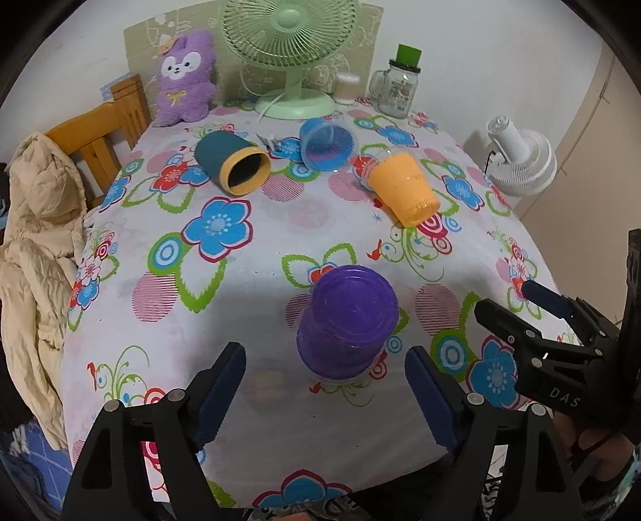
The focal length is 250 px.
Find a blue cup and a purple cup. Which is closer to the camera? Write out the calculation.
Blue cup: at (327, 144), depth ≈ 32.9 cm
Purple cup: at (345, 325), depth ≈ 13.3 cm
Compare the depths: 13.3 < 32.9
Answer: purple cup
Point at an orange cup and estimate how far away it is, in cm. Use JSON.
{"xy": [403, 190], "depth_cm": 24.6}
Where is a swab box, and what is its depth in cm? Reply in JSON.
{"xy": [347, 88], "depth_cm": 43.4}
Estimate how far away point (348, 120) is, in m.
0.421
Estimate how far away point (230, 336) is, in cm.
19.9
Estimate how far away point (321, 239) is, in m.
0.259
